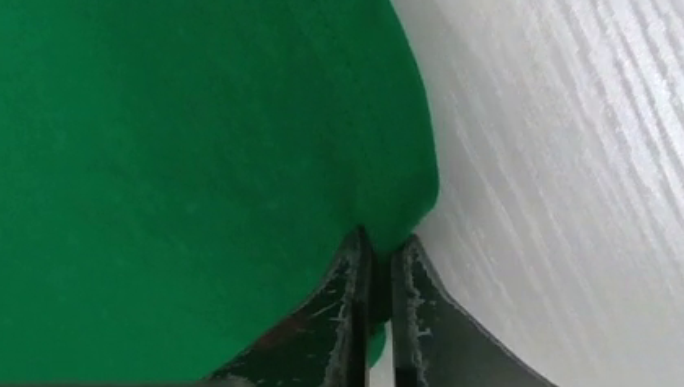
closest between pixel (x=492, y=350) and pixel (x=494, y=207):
pixel (x=492, y=350)
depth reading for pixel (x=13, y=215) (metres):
0.168
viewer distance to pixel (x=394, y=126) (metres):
0.145
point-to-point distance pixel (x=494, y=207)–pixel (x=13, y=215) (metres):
0.109
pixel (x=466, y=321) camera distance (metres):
0.097
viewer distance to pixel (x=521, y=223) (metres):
0.146
